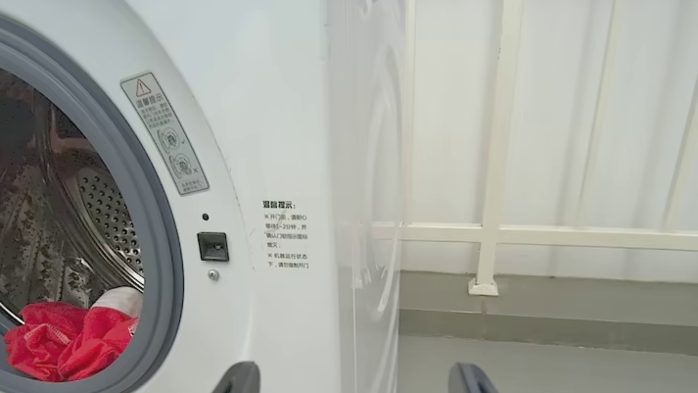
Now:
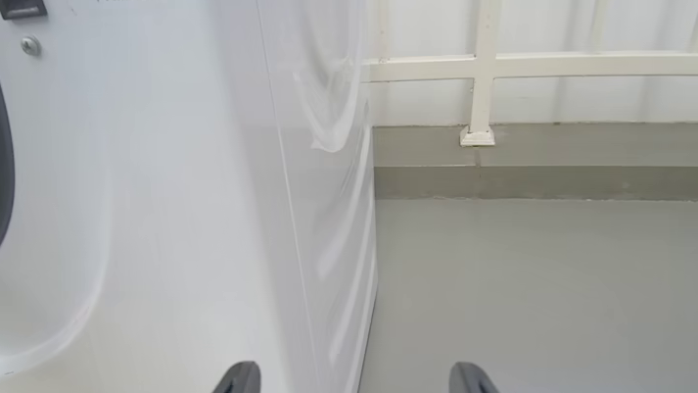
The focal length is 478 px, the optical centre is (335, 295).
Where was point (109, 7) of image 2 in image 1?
[276, 269]
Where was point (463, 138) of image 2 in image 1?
[471, 288]
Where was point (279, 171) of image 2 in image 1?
[352, 351]
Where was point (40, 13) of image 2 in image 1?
[225, 259]
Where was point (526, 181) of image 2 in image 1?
[526, 329]
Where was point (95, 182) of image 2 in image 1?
[232, 350]
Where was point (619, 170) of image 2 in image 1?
[606, 324]
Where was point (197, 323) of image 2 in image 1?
out of view
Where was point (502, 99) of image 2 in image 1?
[504, 256]
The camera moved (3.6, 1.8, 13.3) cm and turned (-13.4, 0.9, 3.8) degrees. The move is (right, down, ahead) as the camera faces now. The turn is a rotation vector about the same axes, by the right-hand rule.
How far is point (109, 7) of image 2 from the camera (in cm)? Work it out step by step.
In image 1: (276, 269)
Lens distortion: small
Without the rotation = (276, 269) rotated by (13.4, -0.9, -3.8) degrees = (260, 158)
Parallax in x = 260 - 109 = 151 px
Pixels from centre = 260 - 335 = -75 px
Depth = (focal length × move right - pixels from centre × move ahead) / parallax = (478 × 3.6 - (-75) × 13.3) / 151 = (1720.8 - (-997.5)) / 151 = 2718.3 / 151 = 18.0 cm
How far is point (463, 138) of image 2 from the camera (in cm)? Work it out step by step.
In image 1: (471, 288)
Lens distortion: small
Without the rotation = (471, 288) rotated by (13.4, -0.9, -3.8) degrees = (463, 165)
Parallax in y = 165 - 138 = 27 px
Pixels from centre = 165 - 295 = -130 px
Depth = (focal length × move down - pixels from centre × move ahead) / parallax = (478 × 1.8 - (-130) × 13.3) / 27 = (860.4 - (-1729)) / 27 = 2589.4 / 27 = 95.9 cm
